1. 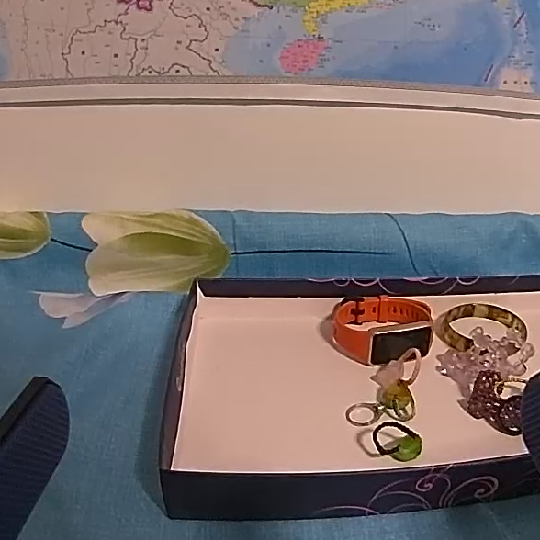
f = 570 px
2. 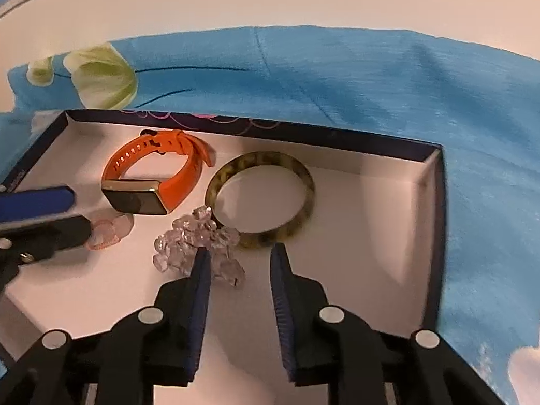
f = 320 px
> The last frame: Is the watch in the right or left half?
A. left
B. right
A. left
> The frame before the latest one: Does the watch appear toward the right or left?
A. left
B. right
B. right
